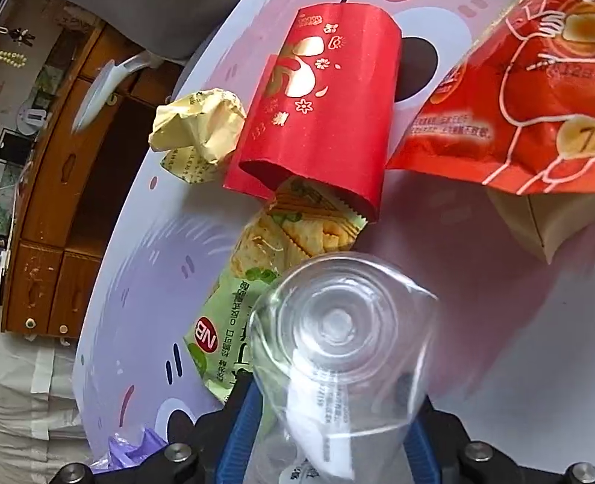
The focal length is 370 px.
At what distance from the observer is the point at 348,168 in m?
0.123

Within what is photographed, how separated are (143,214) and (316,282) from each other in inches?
9.41

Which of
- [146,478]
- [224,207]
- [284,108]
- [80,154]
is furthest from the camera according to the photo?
[80,154]

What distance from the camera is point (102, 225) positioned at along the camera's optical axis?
118.0cm

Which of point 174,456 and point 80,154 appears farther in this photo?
point 80,154

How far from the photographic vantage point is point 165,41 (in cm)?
86.7

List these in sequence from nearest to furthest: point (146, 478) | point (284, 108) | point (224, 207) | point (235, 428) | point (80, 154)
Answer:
point (146, 478)
point (235, 428)
point (284, 108)
point (224, 207)
point (80, 154)

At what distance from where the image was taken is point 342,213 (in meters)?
0.140

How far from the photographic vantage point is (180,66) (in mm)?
1010

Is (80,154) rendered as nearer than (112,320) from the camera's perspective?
No

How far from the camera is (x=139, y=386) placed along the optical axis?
0.252 meters

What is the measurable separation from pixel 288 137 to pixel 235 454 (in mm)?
102

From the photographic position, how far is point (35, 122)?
124.4 cm

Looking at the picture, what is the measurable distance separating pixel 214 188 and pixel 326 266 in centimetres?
14.1

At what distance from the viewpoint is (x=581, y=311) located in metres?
0.086

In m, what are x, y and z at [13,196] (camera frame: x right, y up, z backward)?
(-1.249, 0.240, -1.278)

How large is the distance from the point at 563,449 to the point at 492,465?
43mm

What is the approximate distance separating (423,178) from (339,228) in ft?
0.124

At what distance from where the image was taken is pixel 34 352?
1.210 meters

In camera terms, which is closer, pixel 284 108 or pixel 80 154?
pixel 284 108

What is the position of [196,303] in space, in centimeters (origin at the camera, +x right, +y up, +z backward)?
(-6.1, -3.6, -21.7)

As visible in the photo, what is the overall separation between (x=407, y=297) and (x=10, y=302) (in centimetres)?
143.8

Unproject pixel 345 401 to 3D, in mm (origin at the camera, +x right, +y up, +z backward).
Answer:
(13, -43, -95)
